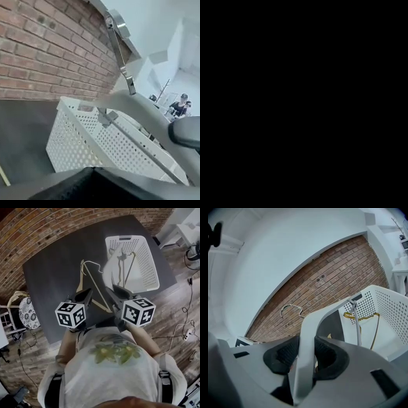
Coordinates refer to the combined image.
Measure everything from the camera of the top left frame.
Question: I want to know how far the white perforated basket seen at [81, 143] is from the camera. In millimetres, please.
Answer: 299 millimetres

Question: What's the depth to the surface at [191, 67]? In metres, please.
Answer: 4.843 metres

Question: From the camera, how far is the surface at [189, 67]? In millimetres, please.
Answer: 4931 millimetres

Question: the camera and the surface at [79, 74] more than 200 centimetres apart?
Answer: No

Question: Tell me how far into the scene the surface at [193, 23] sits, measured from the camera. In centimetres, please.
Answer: 131.2 centimetres

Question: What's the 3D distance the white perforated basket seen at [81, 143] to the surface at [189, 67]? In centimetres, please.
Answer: 621.8 centimetres

